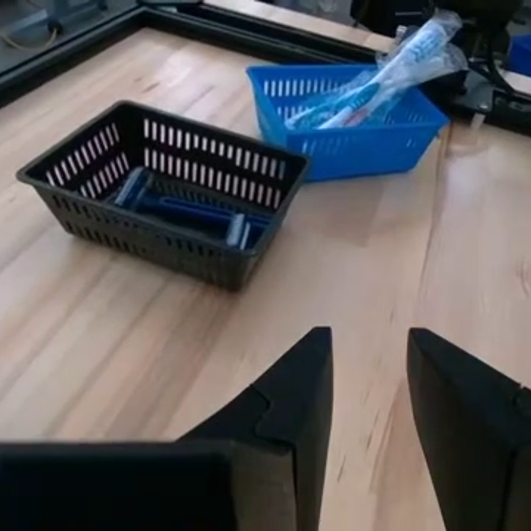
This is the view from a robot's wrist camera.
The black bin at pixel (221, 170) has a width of 6 inches.
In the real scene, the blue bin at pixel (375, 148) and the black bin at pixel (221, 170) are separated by 5 inches, point to point.
